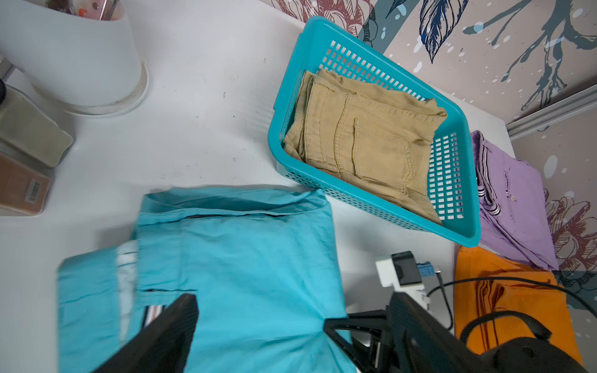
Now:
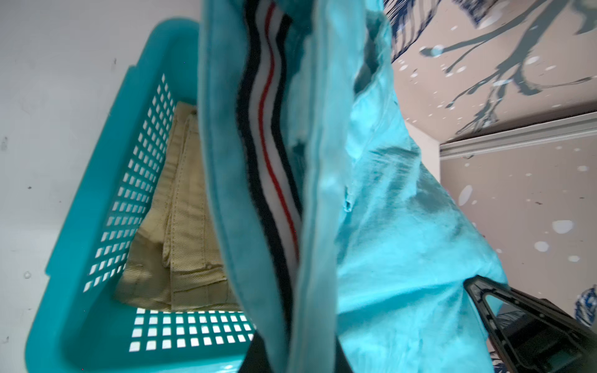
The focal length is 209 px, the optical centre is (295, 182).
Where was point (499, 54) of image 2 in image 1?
[540, 15]
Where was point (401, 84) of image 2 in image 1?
[450, 66]
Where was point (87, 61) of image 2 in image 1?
[254, 59]
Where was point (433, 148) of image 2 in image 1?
[500, 127]
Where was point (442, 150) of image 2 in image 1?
[511, 129]
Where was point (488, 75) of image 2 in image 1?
[537, 38]
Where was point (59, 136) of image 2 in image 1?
[244, 93]
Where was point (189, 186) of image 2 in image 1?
[314, 113]
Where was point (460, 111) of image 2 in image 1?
[519, 82]
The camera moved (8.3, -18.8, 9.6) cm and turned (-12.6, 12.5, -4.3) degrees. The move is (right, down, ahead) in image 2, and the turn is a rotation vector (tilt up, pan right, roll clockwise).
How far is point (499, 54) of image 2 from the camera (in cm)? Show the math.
In image 1: (540, 15)
Lens distortion: small, but non-square pixels can throw off triangulation
Depth ≈ 39.8 cm
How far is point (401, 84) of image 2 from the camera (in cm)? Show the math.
In image 1: (450, 66)
Lens distortion: small, but non-square pixels can throw off triangulation
Depth ≈ 48.2 cm
